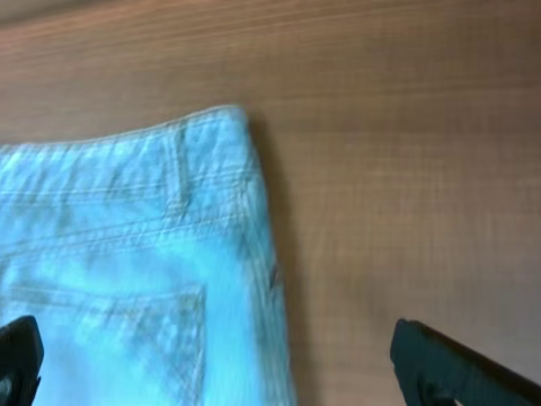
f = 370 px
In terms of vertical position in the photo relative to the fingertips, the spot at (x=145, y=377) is further down.
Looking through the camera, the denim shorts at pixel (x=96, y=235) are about 23 centimetres away.
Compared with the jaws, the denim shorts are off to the left.
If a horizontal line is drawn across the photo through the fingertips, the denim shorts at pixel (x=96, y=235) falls above it.
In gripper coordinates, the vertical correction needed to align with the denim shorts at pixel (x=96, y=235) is 5 centimetres down.
